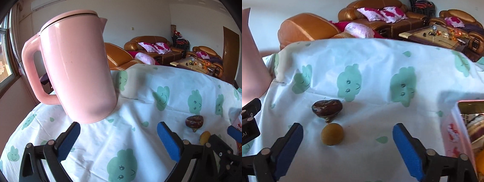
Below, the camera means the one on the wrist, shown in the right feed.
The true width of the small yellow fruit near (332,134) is 28 mm.
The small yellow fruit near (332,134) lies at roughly 145 mm from the camera.
